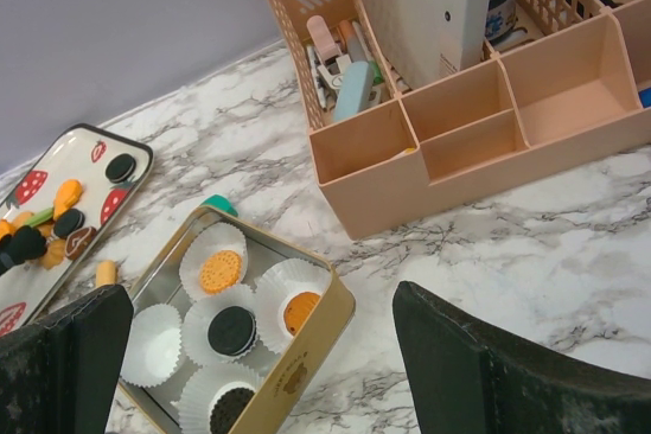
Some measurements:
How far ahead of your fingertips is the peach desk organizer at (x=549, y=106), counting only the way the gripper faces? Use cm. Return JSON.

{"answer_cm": 26}

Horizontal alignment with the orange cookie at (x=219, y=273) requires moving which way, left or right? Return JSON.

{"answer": "left"}

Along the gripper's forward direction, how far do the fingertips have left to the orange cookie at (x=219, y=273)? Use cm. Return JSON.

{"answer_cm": 19}

